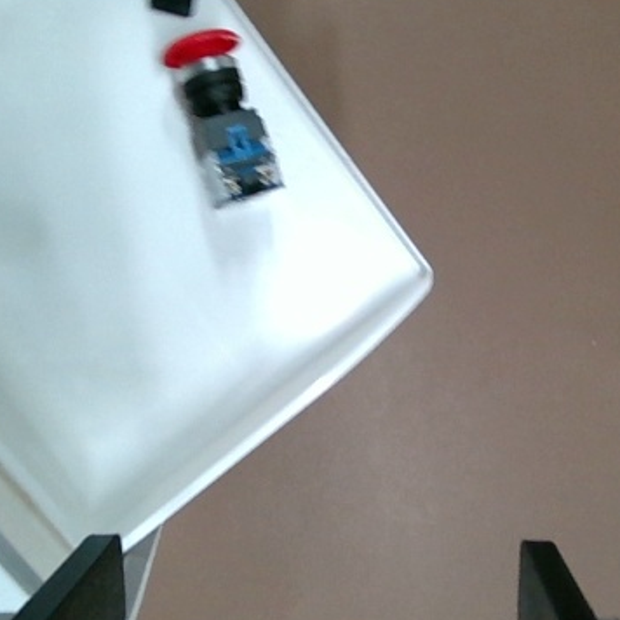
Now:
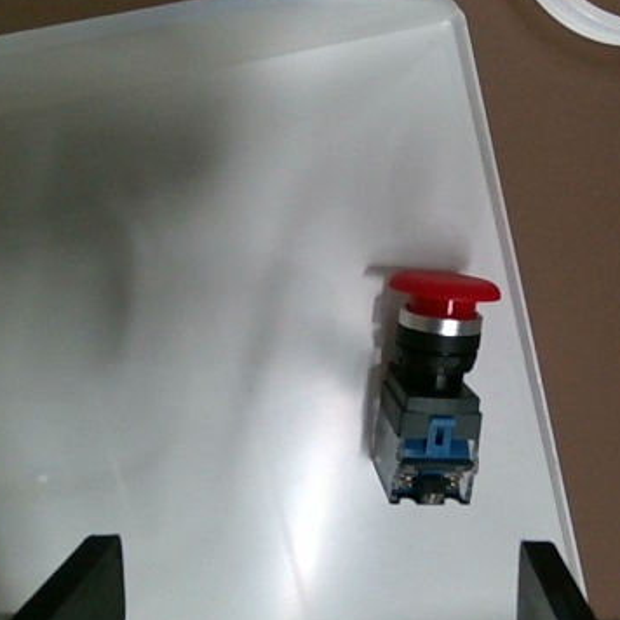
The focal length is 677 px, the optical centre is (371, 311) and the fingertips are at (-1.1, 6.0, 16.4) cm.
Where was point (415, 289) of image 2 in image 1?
[179, 53]
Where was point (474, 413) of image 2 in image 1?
[254, 117]
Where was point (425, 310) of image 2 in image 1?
[191, 61]
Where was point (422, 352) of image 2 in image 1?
[200, 89]
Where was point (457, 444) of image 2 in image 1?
[254, 143]
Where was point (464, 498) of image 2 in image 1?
[279, 184]
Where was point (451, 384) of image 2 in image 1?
[231, 105]
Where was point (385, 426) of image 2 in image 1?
[203, 152]
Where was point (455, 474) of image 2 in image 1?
[264, 167]
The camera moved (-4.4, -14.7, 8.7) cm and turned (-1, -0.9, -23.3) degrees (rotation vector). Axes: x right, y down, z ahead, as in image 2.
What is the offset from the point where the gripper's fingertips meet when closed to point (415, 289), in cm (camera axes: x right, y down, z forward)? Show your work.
Match in image 1: (179, 53)
Lens distortion: small
With the camera's turn undone = (179, 53) rotated by (1, 0.9, 23.3) degrees = (309, -13)
Disparity in y = -13 - 289 = -302 px
Pixels from centre = -13 - 311 = -324 px
Depth = (focal length · move down - pixels from centre · move ahead) / disparity = (677 · (-14.7) - (-324) · 8.7) / (-302) = (-9951.9 - (-2818.8)) / (-302) = -7133.1 / (-302) = 23.6 cm
Right of the camera = (x - centre x) · depth / focal length = (415 - 371) · 23.6 / 677 = 1.5 cm
Down from the camera = (y - centre y) · depth / focal length = (289 - 311) · 23.6 / 677 = -0.8 cm
From the fingertips = (right, down, depth) - fingertips = (1.5, -0.8, 23.6) - (-1.1, 6.0, 16.4) = (2.6, -6.8, 7.2) cm
Between the fingers? no
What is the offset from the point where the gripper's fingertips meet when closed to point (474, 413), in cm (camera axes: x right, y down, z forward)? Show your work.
Match in image 1: (254, 117)
Lens distortion: small
With the camera's turn undone = (254, 117) rotated by (1, 0.9, 23.3) degrees = (353, 76)
Disparity in y = 76 - 413 = -337 px
Pixels from centre = 76 - 311 = -235 px
Depth = (focal length · move down - pixels from centre · move ahead) / disparity = (677 · (-14.7) - (-235) · 8.7) / (-337) = (-9951.9 - (-2044.5)) / (-337) = -7907.4 / (-337) = 23.5 cm
Right of the camera = (x - centre x) · depth / focal length = (474 - 371) · 23.5 / 677 = 3.6 cm
Down from the camera = (y - centre y) · depth / focal length = (413 - 311) · 23.5 / 677 = 3.5 cm
From the fingertips = (right, down, depth) - fingertips = (3.6, 3.5, 23.5) - (-1.1, 6.0, 16.4) = (4.7, -2.5, 7.1) cm
Between the fingers? no
